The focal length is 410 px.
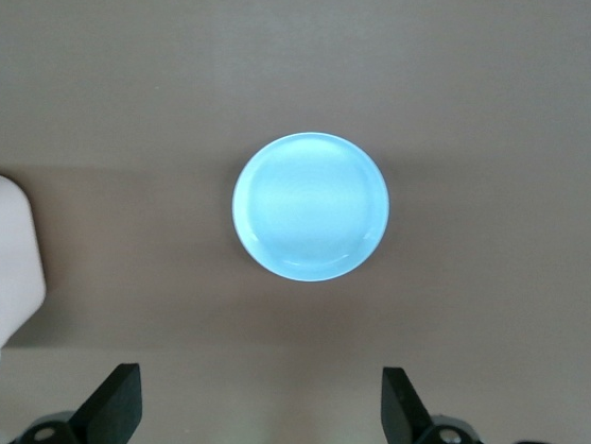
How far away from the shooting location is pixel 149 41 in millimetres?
458

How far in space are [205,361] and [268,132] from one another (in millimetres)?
333

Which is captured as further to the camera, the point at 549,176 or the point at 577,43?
the point at 549,176

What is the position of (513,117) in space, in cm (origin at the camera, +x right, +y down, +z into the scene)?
(25.1, -12.1, 47.3)

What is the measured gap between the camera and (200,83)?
0.470 meters

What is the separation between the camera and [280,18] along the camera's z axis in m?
0.448

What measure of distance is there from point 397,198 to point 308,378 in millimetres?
286

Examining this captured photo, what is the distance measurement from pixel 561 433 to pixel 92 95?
2.602 ft

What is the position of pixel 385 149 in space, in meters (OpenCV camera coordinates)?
(0.106, -0.086, 0.487)

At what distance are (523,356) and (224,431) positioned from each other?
0.448m

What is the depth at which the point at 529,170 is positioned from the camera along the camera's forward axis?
491mm

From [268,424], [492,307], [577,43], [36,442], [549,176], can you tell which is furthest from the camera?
[268,424]

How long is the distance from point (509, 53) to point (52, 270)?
24.49 inches

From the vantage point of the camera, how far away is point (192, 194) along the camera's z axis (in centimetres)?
50.9

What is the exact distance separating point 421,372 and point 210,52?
0.500 metres

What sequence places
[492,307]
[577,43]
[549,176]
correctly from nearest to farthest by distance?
1. [577,43]
2. [549,176]
3. [492,307]

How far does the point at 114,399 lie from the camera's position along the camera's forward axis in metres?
0.125

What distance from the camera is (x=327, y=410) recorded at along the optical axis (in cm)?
60.0

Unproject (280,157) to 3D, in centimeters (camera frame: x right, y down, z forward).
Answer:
(-1.8, -7.6, 48.6)

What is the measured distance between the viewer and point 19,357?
585 millimetres

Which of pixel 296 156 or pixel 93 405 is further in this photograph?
pixel 296 156

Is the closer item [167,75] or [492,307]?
[167,75]

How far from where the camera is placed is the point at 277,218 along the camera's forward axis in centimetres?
51.1
